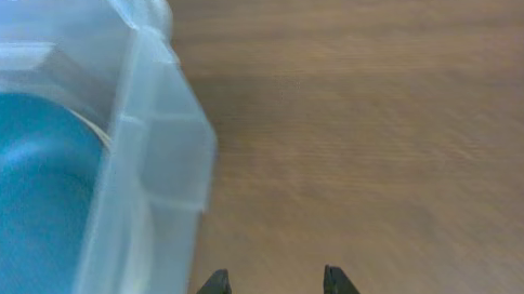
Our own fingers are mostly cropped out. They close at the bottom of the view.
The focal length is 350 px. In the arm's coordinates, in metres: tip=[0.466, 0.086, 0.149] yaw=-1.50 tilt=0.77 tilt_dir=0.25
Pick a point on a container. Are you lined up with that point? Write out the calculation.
Container: at (61, 40)
Going straight down, the gripper lands at: (308, 282)
Error right in the image ≈ -0.144 m
Error up in the image ≈ 0.145 m
Image right, in the arm's axes = (cos(yaw), sin(yaw)) = (cos(-1.50), sin(-1.50)) = (0.071, -0.997)
Image up, in the arm's axes = (-sin(yaw), cos(yaw)) = (0.997, 0.071)
Move = error right * image right + error up * image up = -0.144 * (0.071, -0.997) + 0.145 * (0.997, 0.071) = (0.134, 0.154) m
New position = tip + move = (0.466, 0.086) + (0.134, 0.154) = (0.600, 0.240) m
Length of the move = sqrt(0.134^2 + 0.154^2) = 0.204 m
Lined up (within 0.02 m)? 0.204 >= 0.02, so no
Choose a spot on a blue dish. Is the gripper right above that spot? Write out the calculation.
Blue dish: at (13, 150)
Going straight down, the gripper lands at: (308, 282)
Error right in the image ≈ -0.215 m
Error up in the image ≈ 0.092 m
Image right, in the arm's axes = (cos(yaw), sin(yaw)) = (cos(-1.50), sin(-1.50)) = (0.071, -0.997)
Image up, in the arm's axes = (-sin(yaw), cos(yaw)) = (0.997, 0.071)
Move = error right * image right + error up * image up = -0.215 * (0.071, -0.997) + 0.092 * (0.997, 0.071) = (0.076, 0.221) m
New position = tip + move = (0.466, 0.086) + (0.076, 0.221) = (0.542, 0.307) m
Length of the move = sqrt(0.076^2 + 0.221^2) = 0.234 m
Lined up (within 0.02 m)? 0.234 >= 0.02, so no
